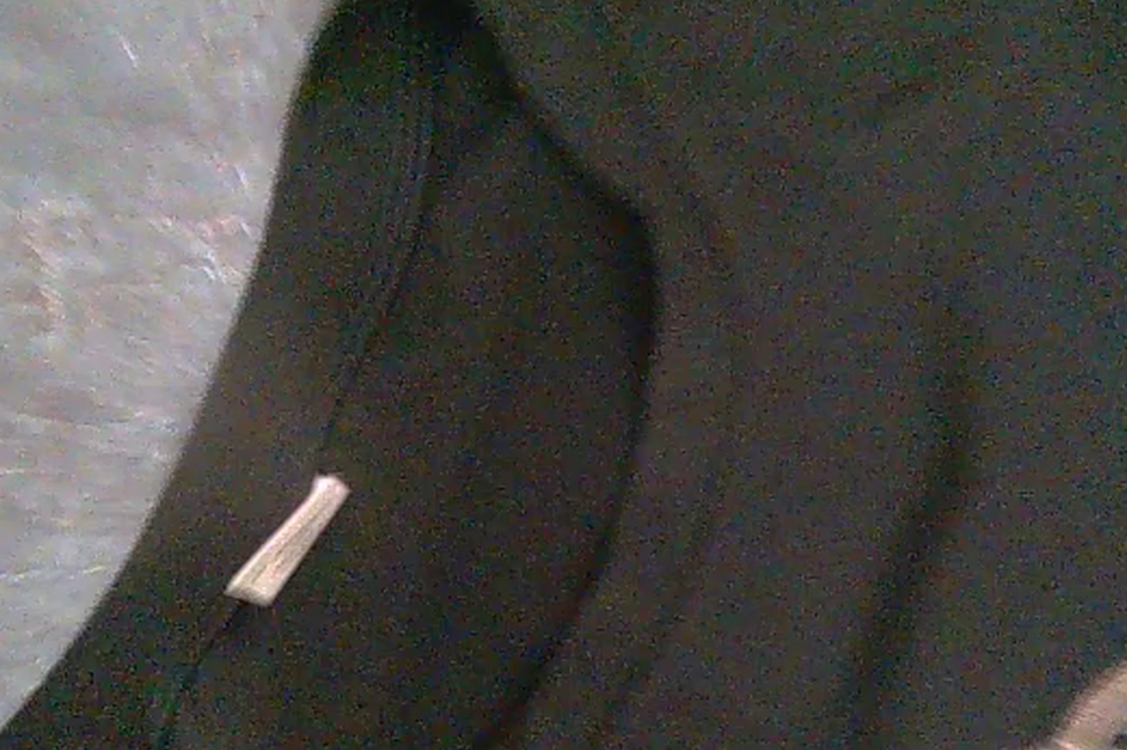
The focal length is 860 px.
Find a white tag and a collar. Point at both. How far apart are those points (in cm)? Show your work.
White tag: at (287, 540), depth ≈ 13.5 cm
Collar: at (651, 428), depth ≈ 14.3 cm
Offset in the image plane ≈ 6.1 cm
Depth offset = 14.3 - 13.5 = 0.8 cm
Total distance = sqrt(offset in the image plane^2 + depth offset^2) = sqrt(6.1^2 + 0.8^2) = 6.2 cm
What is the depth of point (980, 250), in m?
0.151
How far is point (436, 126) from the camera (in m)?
0.135
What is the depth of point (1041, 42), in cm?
15.0
